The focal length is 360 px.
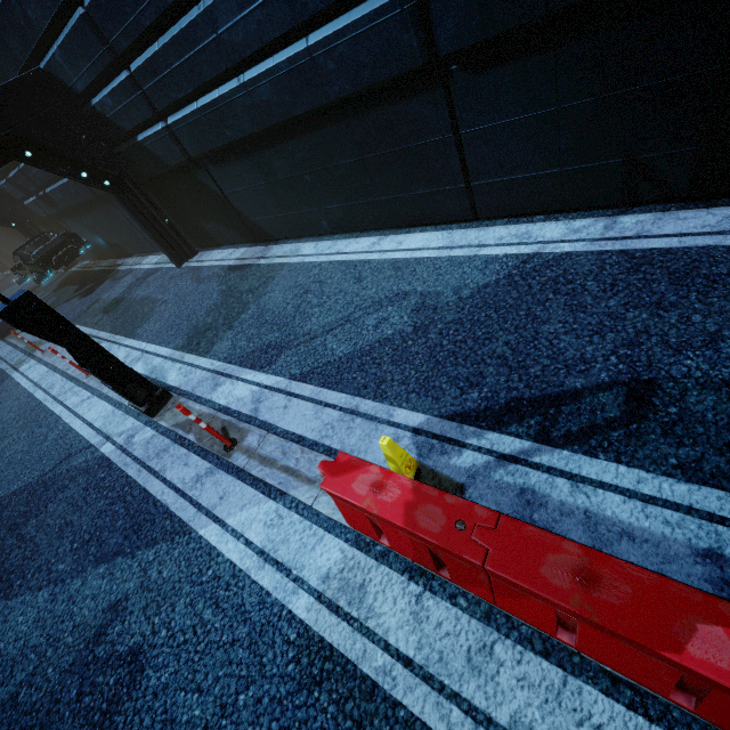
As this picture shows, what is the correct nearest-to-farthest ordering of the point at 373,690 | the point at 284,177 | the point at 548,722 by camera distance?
the point at 548,722
the point at 373,690
the point at 284,177

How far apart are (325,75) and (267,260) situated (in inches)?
167

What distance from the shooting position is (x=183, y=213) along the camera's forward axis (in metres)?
10.4

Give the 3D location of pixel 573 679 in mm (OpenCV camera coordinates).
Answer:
(1328, 2004, 2328)

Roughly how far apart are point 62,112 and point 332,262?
24.4ft

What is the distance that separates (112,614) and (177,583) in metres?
0.87

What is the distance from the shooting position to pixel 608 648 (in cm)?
204

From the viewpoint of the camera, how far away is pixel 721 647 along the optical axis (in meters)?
1.62

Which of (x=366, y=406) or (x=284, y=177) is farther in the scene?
(x=284, y=177)

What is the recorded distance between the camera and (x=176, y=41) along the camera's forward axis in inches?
233

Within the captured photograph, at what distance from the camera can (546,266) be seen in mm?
4742

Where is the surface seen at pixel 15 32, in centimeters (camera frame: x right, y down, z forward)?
(-727, -691, 759)

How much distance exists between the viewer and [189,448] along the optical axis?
17.7ft

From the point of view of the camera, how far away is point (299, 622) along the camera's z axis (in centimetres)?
320

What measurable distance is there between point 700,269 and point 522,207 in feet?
8.06

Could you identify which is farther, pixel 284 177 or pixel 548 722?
pixel 284 177

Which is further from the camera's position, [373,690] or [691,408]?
[691,408]

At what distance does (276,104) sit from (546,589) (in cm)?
714

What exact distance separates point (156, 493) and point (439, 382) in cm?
412

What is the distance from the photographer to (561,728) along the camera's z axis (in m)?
2.20

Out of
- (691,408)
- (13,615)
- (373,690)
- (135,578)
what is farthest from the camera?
(13,615)

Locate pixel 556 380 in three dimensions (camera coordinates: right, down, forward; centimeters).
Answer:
(192, 15, 366)

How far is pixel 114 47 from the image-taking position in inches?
261
